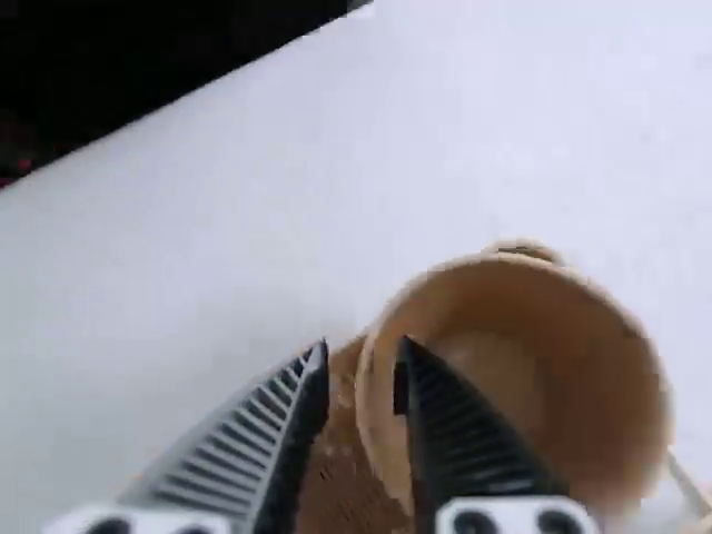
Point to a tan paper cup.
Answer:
(523, 368)

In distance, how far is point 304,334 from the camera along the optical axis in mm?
261
